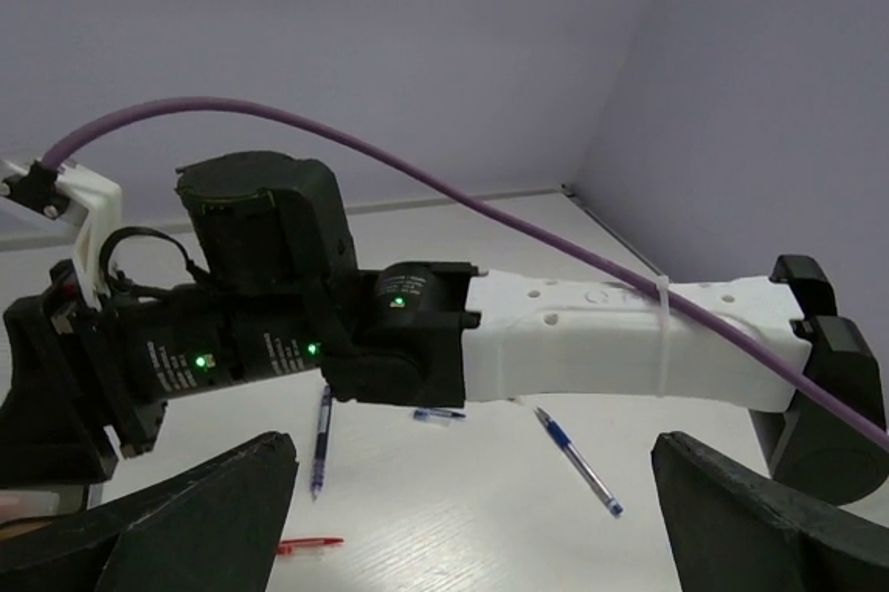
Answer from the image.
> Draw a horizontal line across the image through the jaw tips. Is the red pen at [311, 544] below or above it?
below
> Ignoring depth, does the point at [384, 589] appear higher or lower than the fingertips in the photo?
lower
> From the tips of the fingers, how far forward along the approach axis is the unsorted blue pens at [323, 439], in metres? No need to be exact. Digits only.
0.20
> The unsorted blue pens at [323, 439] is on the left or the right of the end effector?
left
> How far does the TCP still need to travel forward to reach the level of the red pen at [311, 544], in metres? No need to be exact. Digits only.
0.11
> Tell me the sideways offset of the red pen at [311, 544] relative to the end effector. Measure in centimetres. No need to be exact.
left: 13
